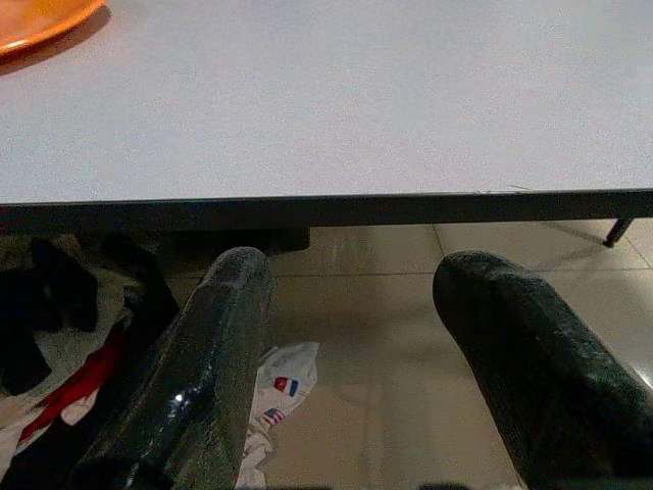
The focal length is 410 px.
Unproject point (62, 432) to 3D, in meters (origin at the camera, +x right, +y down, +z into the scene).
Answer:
(-0.381, 0.279, 0.597)

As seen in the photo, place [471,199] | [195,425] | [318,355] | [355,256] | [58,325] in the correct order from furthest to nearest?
[355,256]
[318,355]
[58,325]
[471,199]
[195,425]

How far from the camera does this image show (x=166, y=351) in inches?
2.44

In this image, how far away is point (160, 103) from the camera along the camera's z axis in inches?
8.61

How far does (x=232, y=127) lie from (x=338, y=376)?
734 millimetres

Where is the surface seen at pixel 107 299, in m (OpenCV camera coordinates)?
(-0.371, 0.102, 0.700)

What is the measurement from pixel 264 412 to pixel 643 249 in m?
1.07

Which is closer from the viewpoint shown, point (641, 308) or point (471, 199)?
point (471, 199)

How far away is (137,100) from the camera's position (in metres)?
0.22

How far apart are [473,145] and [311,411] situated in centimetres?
71.8

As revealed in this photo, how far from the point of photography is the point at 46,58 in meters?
0.26

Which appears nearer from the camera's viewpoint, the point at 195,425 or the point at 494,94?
the point at 195,425

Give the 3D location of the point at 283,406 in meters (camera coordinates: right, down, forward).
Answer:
(-0.081, 0.318, 0.786)

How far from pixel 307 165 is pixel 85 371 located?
0.64 meters

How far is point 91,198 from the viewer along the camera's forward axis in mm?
167

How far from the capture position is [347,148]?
19.0 cm

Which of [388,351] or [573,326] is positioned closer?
[573,326]

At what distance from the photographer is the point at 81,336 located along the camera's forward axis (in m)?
0.65

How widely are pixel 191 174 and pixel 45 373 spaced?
23.89 inches

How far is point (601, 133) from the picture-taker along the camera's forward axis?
195mm

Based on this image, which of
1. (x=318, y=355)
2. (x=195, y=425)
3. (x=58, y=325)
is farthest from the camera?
(x=318, y=355)

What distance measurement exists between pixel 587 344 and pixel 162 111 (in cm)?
21.2

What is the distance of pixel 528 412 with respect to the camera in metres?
0.07
